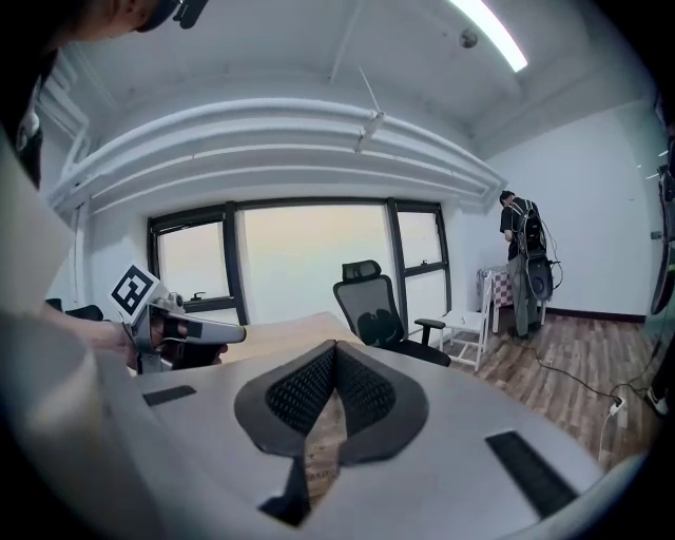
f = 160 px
So which is further, pixel 432,331 or pixel 266,316? Answer in a sentence. Of pixel 432,331 and pixel 266,316, the more remote from the camera is pixel 432,331.
Pixel 321,172 from pixel 408,195, distance, in feet? Answer in a sentence. The straight-line distance between pixel 321,172 and pixel 408,195 is 3.5 feet.
When you look at this photo, can you tell me which of the two, pixel 285,342 or pixel 401,151, is positioned farther away from the camera that took it? Answer in a sentence. Of the pair pixel 285,342 and pixel 401,151, the one farther out is pixel 401,151.
Say how far pixel 285,342 is from pixel 401,151. Report lengths in feet. Answer in a sentence. The direct distance between pixel 285,342 and pixel 401,151 works out to 5.5 feet.
